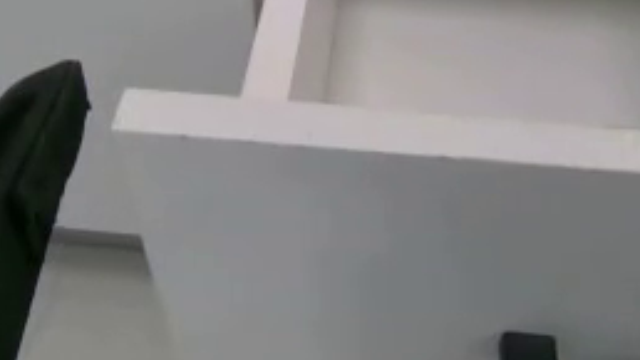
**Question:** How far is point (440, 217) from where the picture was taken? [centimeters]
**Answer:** 26.6 cm or so.

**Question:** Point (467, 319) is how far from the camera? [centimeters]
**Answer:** It's about 31.6 cm away.

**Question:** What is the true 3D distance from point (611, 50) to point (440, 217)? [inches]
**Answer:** About 11.6 in.

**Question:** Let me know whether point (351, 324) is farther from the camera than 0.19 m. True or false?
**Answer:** true

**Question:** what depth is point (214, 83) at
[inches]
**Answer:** Looks like 21.6 in.

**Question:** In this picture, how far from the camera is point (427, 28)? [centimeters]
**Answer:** The depth is 51.4 cm.

